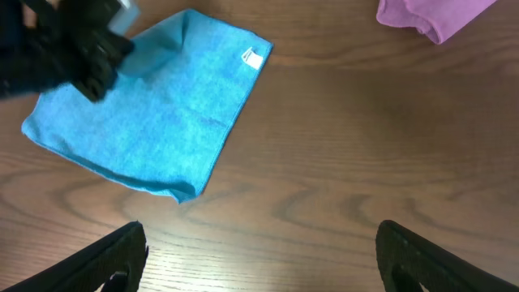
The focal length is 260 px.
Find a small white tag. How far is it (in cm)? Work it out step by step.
Location: (251, 57)
Edge pixels: (245, 51), (260, 65)
Apparent size = √((260 − 245)² + (65 − 51)²) = 21 px
Actual size ≈ 3.2 cm
Distance from the camera = focal length × actual size ÷ apparent size = 260 × 3.2 ÷ 21 = 39.6 cm
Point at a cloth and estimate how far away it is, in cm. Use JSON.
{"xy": [144, 137], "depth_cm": 39.4}
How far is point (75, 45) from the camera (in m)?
0.270
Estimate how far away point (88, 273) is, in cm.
6.5
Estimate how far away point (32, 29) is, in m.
0.240
